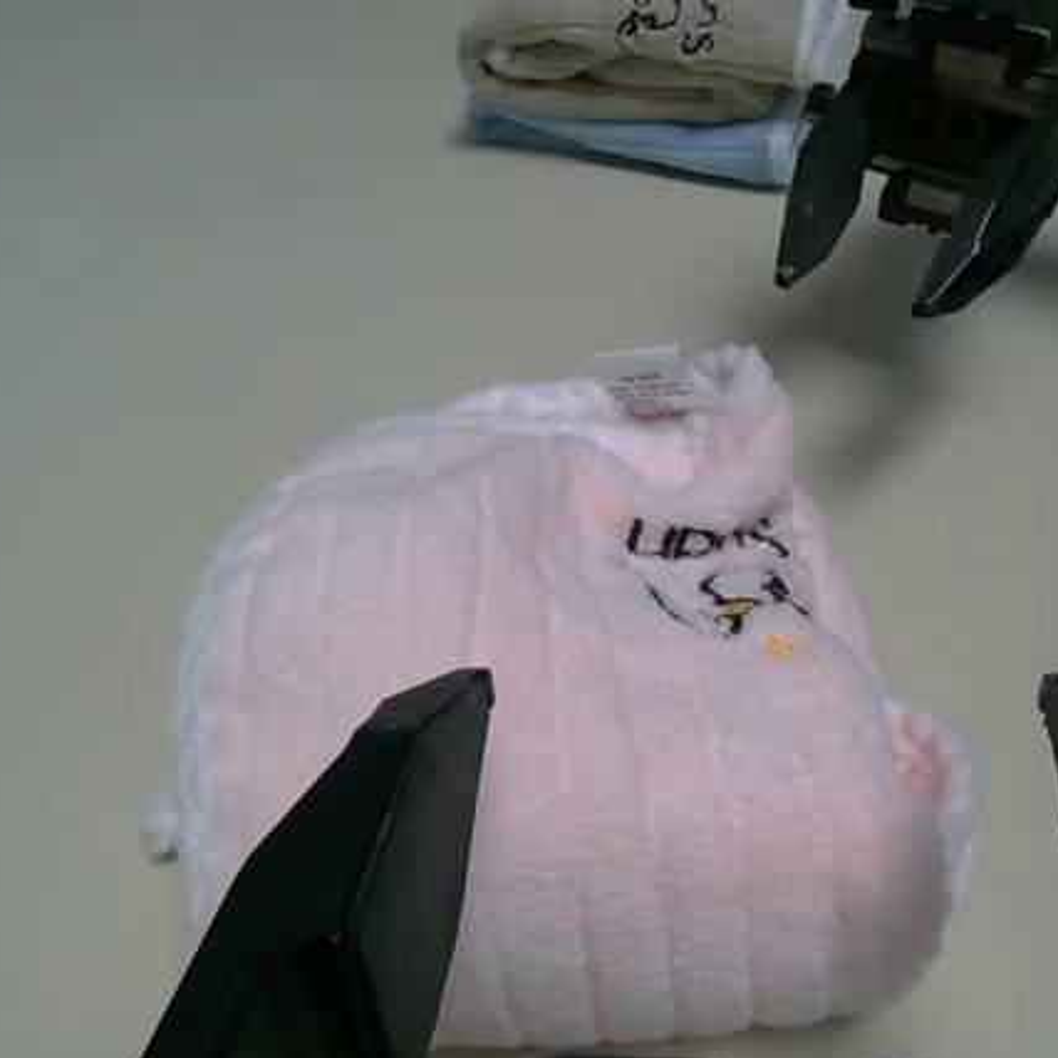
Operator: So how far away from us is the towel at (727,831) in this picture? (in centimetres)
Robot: around 16.4 centimetres
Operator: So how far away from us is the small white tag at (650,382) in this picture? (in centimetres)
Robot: around 24.7 centimetres
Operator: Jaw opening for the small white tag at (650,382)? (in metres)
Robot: around 0.022 metres
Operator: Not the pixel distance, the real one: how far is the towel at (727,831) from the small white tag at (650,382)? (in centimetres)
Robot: around 12.6 centimetres
